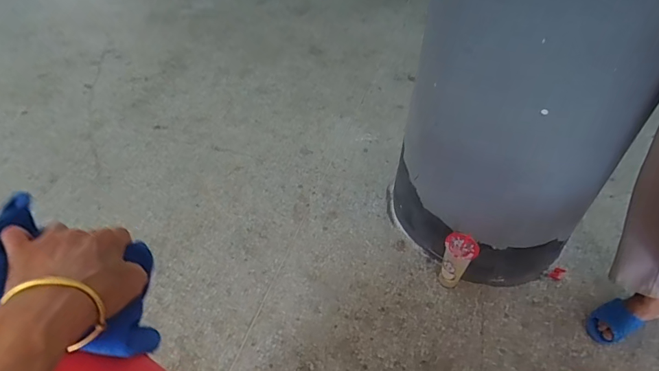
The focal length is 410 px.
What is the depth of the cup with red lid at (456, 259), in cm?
123.7
